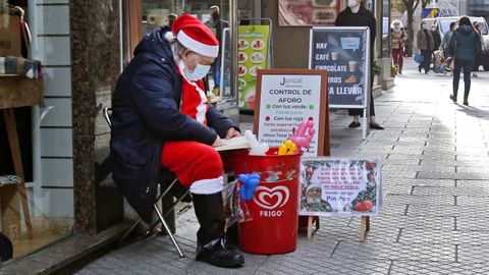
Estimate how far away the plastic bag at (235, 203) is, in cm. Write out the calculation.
Opposite edges: (227, 183), (239, 223)
Physical span ≈ 25.5 cm
Span in pixels = sqrt((239 - 227)^2 + (223 - 183)^2) = 42 px
Focal length ≈ 870 px
Depth = focal length * physical span / span in pixels = 870 * 25.5 / 42 = 528.2 cm
